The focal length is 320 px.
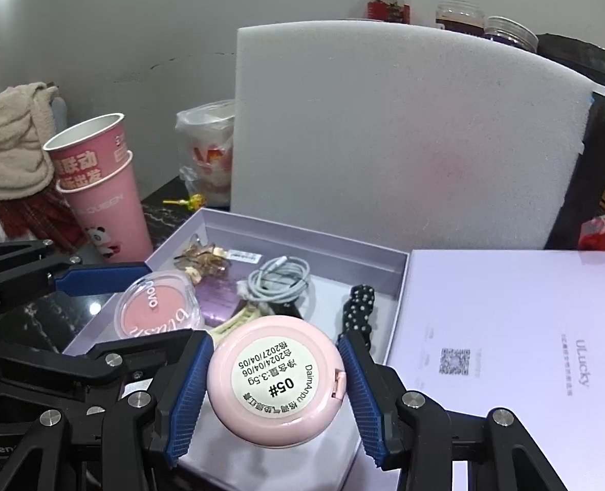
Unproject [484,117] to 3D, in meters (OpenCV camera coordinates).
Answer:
(0.137, -0.095, 0.193)

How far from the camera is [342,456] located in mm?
183

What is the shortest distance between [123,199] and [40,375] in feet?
0.739

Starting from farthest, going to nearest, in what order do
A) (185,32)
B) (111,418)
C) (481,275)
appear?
(185,32) → (481,275) → (111,418)

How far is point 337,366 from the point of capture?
3.93 inches

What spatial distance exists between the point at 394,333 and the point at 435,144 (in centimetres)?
14.7

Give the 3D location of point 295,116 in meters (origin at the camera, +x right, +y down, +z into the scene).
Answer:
(-0.006, -0.125, 0.289)

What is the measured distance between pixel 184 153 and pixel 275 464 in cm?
37.5

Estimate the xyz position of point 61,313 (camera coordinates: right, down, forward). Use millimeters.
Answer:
(-277, 78, 280)

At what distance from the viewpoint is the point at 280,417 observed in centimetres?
8.9

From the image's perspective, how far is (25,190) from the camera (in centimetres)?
60.4

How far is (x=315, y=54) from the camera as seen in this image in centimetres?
24.7

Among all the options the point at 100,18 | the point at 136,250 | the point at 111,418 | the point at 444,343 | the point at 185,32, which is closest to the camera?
the point at 111,418

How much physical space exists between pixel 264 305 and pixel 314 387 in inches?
6.63

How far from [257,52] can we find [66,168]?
0.716 ft

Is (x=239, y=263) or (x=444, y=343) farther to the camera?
(x=239, y=263)

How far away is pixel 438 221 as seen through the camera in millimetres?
252

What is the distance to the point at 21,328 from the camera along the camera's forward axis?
0.257 m

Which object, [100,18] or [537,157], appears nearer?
[537,157]

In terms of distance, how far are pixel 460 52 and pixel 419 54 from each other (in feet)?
0.108

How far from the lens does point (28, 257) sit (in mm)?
129

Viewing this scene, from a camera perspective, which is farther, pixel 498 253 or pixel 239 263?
pixel 239 263

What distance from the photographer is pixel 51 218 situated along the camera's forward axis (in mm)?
695
